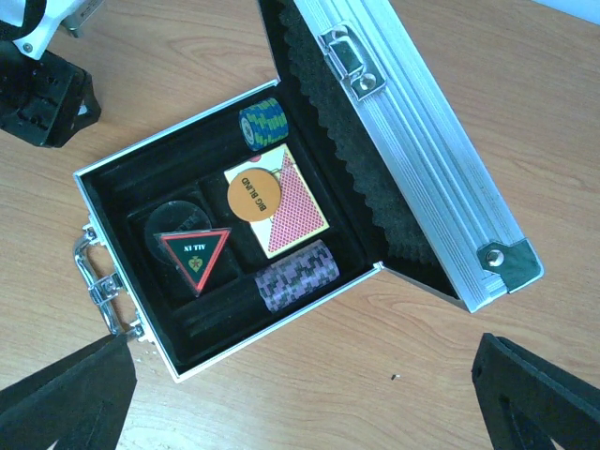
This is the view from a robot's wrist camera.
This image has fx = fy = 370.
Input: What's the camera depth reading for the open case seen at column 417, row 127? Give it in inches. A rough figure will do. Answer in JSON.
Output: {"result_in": 5}
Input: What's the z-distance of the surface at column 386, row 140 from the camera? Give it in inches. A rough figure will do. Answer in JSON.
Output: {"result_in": 5}
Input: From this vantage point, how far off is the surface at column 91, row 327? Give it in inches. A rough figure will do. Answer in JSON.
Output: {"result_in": 13}
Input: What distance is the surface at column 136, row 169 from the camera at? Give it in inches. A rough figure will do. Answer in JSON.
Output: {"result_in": 13}
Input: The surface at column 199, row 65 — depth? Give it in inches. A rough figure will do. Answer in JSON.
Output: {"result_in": 15}
